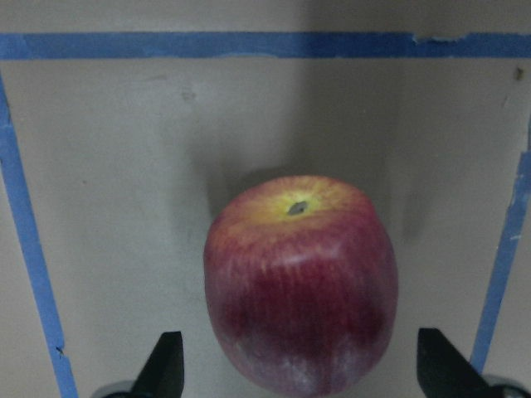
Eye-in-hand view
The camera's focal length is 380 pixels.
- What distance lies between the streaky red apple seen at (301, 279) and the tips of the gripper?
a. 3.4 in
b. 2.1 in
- b
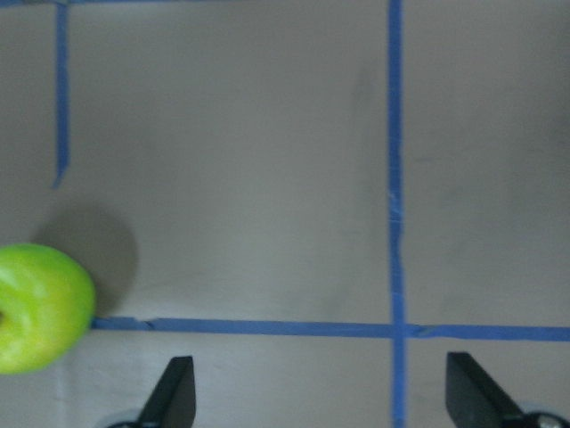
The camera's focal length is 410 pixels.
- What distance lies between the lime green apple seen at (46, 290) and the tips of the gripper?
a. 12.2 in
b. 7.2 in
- b
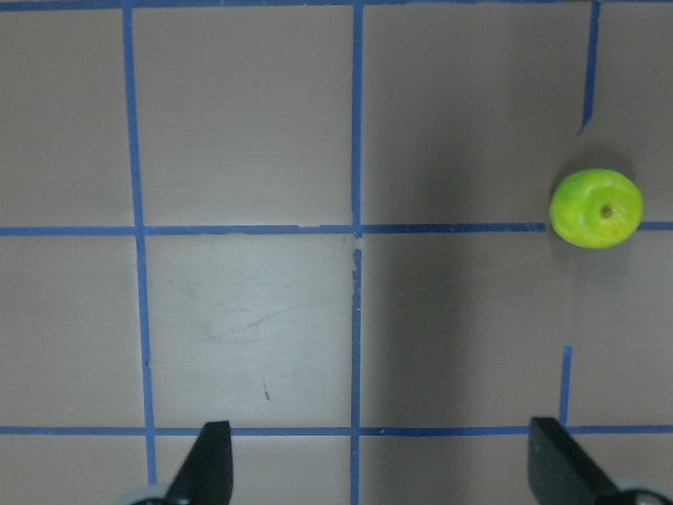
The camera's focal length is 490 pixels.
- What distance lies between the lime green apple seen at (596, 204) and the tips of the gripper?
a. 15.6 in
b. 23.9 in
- a
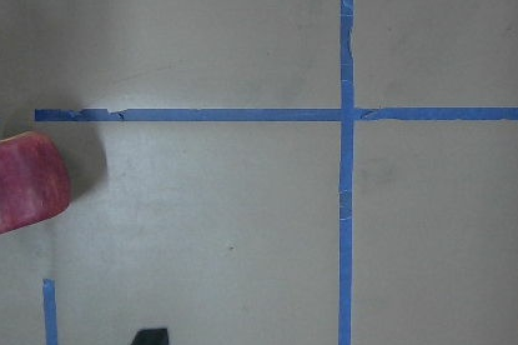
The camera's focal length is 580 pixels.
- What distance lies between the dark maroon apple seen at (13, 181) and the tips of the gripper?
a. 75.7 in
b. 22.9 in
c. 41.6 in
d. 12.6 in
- d
